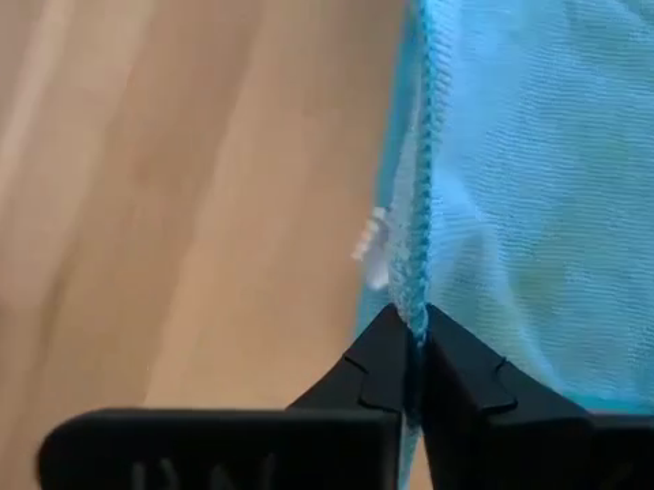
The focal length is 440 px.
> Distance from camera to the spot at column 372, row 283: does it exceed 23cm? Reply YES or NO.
NO
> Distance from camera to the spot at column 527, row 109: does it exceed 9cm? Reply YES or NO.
YES
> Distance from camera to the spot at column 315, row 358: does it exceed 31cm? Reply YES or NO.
NO
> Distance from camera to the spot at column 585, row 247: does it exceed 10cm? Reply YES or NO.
YES
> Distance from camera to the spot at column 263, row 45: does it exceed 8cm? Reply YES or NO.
YES
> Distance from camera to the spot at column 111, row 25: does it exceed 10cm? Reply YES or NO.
YES
